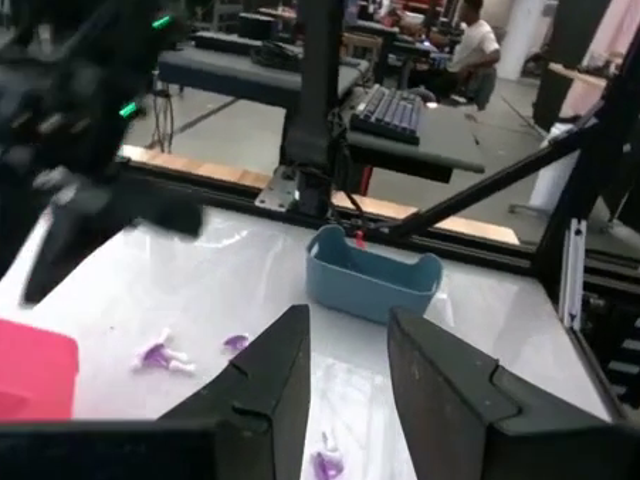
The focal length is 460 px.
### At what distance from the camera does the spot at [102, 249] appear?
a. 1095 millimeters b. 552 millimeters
b.

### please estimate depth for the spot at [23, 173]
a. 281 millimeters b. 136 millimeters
a.

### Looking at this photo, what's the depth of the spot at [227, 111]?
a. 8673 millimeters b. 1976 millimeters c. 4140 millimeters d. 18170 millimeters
c.

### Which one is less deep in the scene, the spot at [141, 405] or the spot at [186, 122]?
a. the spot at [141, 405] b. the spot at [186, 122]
a.

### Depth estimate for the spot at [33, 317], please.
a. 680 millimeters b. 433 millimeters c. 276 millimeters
b.

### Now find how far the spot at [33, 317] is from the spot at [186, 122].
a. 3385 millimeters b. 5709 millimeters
a.

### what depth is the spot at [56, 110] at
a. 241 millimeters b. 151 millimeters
a.

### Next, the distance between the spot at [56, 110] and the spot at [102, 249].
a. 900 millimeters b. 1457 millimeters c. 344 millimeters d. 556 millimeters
c.

